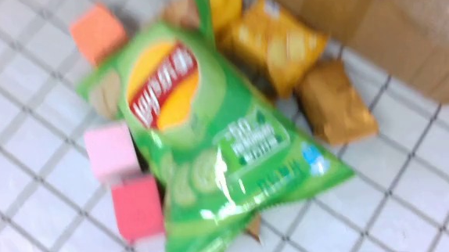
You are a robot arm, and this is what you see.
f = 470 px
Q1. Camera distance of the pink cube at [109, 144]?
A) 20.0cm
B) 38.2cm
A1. B

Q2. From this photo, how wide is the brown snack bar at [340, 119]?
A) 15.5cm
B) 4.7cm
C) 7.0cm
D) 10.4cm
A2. B

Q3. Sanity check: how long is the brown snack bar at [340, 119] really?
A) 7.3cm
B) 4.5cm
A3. A

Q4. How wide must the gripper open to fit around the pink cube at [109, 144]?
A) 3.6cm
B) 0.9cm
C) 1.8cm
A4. A

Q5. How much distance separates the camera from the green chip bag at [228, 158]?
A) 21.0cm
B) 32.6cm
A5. B

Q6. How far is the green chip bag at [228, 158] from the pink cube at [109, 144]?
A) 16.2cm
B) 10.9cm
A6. B

